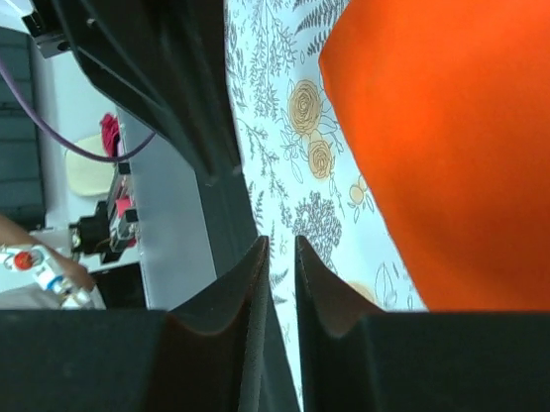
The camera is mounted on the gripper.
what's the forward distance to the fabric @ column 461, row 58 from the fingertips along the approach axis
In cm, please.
5.2cm from the fingertips.
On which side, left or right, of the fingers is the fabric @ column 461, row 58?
Right, judging by the image.
